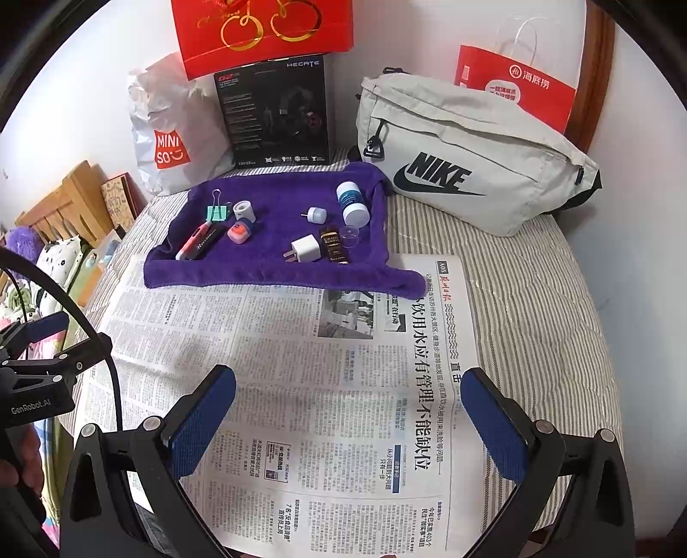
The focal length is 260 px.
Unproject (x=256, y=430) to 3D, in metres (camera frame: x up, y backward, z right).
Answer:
(-0.134, -0.221, -0.090)

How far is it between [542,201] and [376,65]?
388 millimetres

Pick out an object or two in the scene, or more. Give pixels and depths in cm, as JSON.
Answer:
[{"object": "striped bed", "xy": [537, 301], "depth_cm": 30.3}]

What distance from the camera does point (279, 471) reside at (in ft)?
0.653

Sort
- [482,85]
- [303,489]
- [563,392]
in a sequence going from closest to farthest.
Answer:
1. [303,489]
2. [563,392]
3. [482,85]

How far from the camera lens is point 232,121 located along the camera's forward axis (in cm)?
40.4

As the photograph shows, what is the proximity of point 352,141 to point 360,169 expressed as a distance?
175 mm

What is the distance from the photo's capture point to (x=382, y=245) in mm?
311

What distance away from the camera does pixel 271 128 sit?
1.391 feet

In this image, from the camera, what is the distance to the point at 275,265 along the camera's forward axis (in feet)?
0.978

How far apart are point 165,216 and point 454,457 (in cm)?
61.5

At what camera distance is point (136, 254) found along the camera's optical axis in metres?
0.363

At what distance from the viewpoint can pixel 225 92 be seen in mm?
347

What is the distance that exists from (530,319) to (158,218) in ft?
2.217

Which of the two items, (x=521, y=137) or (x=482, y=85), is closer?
(x=521, y=137)

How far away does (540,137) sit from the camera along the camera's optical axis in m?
0.243

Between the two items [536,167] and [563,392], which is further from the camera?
[536,167]

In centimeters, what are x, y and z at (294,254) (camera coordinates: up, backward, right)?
(4.7, -32.5, -6.8)
